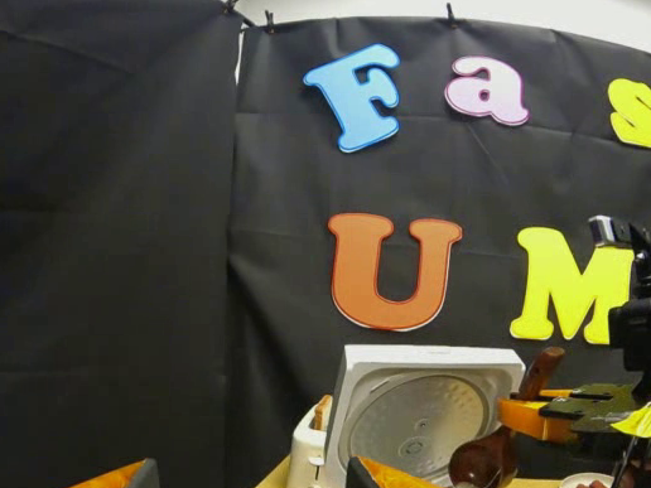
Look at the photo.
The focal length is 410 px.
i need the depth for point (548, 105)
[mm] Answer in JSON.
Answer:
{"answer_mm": 885}
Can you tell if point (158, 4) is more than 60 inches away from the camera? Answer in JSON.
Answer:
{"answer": false}
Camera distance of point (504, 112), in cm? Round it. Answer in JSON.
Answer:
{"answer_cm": 91}
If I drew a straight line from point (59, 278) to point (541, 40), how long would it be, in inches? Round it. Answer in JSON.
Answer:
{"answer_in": 53}
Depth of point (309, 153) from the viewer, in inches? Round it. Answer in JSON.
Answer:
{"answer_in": 40}
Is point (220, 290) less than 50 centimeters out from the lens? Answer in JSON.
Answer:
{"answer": false}
